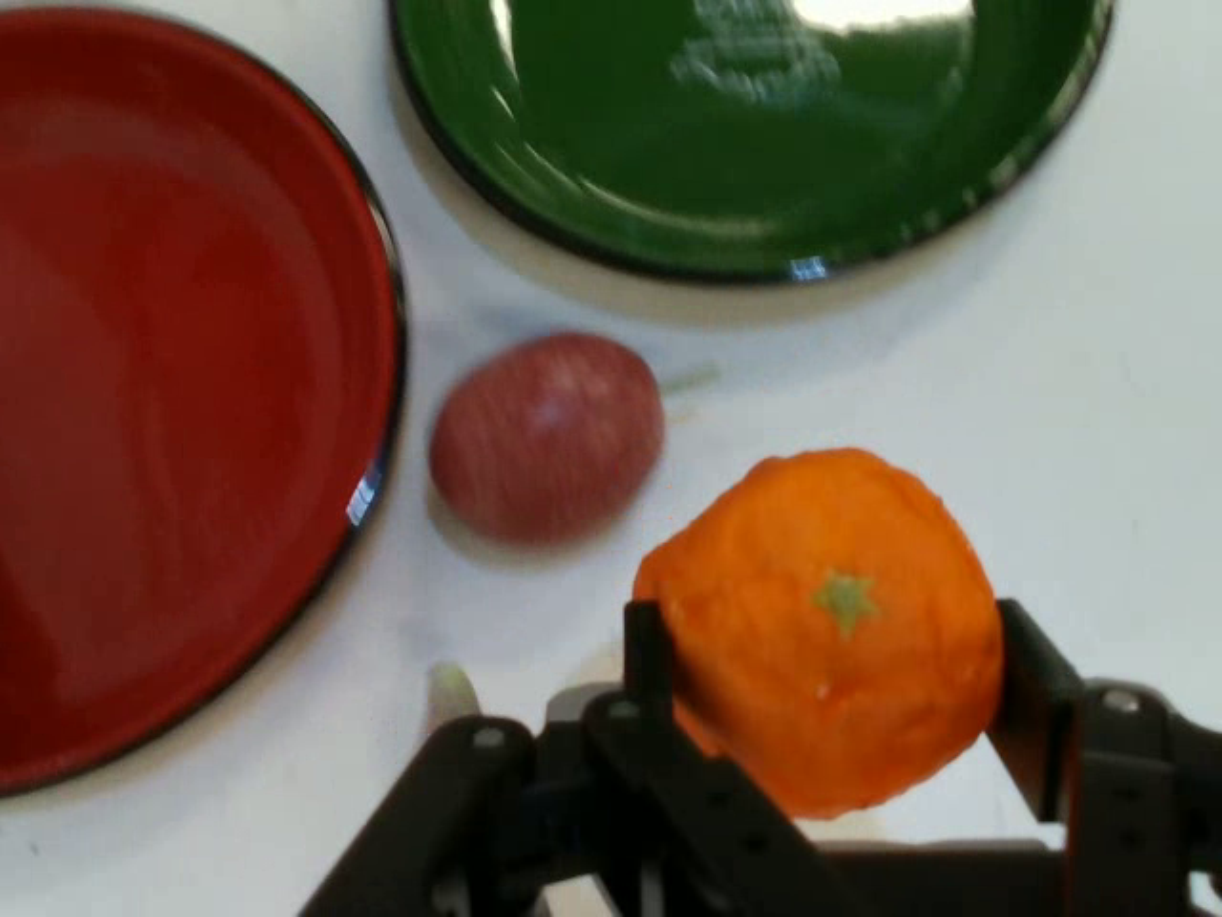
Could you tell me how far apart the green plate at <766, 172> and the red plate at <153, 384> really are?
20.5 centimetres

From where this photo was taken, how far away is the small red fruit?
31.0 centimetres

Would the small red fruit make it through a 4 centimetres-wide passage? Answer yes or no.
no

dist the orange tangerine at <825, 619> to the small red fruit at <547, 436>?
16.4 centimetres

